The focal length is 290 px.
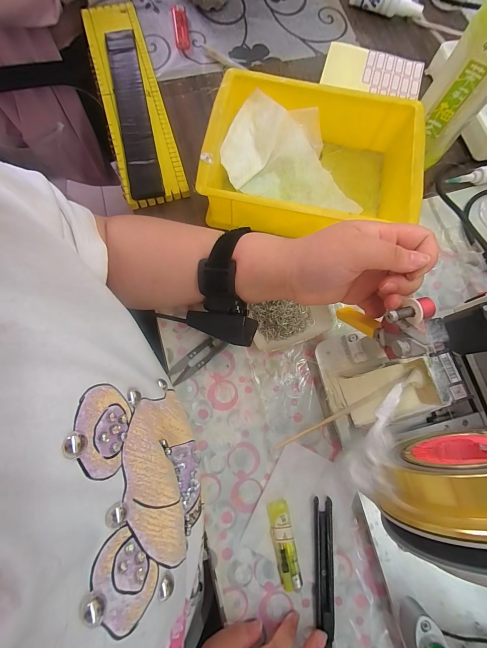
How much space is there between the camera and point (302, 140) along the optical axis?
36.7 cm

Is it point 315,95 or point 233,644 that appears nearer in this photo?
point 233,644

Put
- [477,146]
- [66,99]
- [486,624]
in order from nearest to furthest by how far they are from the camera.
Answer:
[486,624]
[477,146]
[66,99]

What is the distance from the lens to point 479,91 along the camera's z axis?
29.4cm

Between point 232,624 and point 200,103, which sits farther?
point 200,103

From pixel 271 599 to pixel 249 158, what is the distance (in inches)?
19.60

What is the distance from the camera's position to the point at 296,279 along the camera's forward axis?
0.772ft

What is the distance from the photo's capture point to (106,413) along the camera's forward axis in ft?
0.630

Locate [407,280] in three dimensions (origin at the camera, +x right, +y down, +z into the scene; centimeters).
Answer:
(12.2, -3.2, 21.5)

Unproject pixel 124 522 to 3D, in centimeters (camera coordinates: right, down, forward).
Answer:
(-7.9, 13.3, 19.4)

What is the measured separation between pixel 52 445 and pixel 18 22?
23.45 inches

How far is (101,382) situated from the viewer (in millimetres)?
197

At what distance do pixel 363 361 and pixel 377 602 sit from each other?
0.235m

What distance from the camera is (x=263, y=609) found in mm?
284

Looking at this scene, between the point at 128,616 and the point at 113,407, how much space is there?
0.116 m

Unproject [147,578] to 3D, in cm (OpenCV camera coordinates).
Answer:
(-6.0, 15.9, 18.1)

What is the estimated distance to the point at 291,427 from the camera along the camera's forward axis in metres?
0.325

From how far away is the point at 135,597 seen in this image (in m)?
0.172

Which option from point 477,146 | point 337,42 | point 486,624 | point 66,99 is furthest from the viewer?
point 66,99

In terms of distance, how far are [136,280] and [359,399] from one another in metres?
0.258

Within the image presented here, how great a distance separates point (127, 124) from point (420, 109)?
36.5 cm

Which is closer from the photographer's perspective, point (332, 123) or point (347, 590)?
point (347, 590)

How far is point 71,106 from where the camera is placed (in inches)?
22.47
